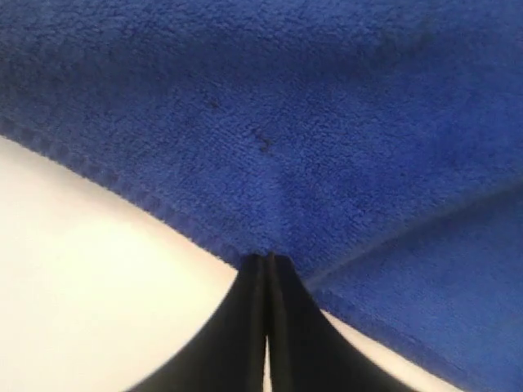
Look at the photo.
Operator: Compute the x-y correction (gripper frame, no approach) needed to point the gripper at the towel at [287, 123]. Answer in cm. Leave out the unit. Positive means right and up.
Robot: [0.7, 4.3]
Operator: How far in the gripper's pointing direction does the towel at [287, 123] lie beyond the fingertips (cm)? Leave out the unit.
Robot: 2.4
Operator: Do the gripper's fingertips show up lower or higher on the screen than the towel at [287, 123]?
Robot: lower
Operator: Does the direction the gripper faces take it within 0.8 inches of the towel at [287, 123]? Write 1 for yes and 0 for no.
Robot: 0
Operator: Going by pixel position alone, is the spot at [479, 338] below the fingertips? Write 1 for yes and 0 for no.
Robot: 1
